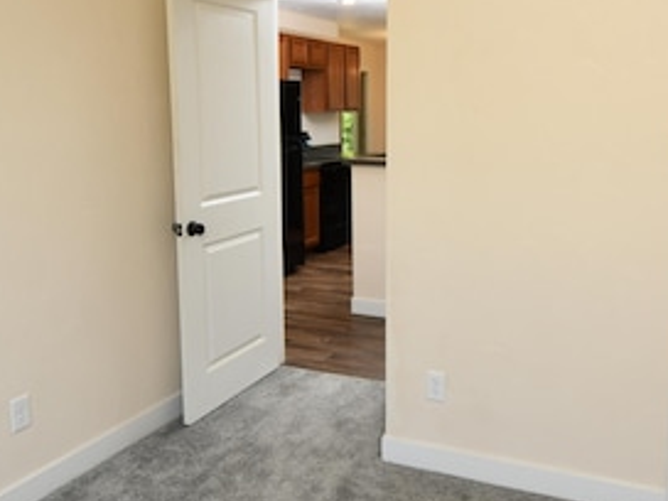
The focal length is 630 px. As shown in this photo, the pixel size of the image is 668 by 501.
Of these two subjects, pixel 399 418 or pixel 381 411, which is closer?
pixel 399 418

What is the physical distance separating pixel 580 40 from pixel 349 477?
1.86m

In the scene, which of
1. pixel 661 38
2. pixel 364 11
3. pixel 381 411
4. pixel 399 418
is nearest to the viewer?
pixel 661 38

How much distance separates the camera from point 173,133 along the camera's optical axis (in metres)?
2.83

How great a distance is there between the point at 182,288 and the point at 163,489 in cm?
80

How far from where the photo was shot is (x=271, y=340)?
3597 mm

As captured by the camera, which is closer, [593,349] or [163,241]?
[593,349]

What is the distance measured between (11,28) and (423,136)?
1.49 meters

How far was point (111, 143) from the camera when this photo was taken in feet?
8.92

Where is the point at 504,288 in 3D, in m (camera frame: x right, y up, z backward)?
(0.65, -0.13, -2.31)

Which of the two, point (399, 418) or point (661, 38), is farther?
point (399, 418)

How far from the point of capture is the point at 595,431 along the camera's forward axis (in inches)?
89.0

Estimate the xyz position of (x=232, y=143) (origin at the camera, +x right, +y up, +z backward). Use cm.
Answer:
(-47, 54, -311)

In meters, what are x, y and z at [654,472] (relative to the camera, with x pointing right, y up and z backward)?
(1.14, -0.77, -2.19)

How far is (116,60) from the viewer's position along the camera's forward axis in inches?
105

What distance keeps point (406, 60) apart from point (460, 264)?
31.5 inches

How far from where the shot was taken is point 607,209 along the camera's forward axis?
6.78ft

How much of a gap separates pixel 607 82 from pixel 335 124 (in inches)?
222

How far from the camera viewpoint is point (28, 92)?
236 centimetres

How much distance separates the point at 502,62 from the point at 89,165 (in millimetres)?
1671

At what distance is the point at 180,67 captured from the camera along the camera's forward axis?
9.00ft

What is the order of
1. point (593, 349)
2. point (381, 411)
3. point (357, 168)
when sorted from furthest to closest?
point (357, 168) > point (381, 411) > point (593, 349)

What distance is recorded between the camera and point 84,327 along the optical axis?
8.91 feet
